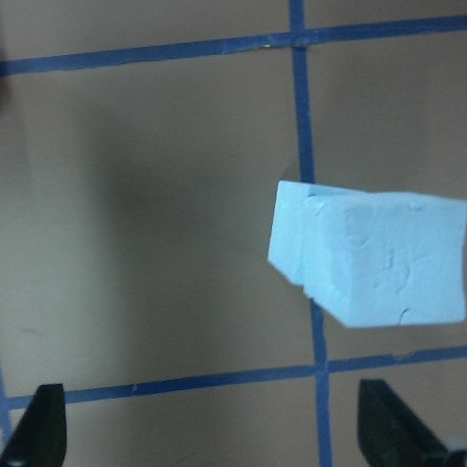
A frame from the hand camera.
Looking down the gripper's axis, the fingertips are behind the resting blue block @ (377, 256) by 92 mm.
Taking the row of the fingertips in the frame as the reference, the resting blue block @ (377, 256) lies above it.
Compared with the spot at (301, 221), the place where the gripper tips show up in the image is lower.
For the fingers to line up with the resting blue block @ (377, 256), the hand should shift 95 mm right.
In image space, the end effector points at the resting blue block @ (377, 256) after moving up.
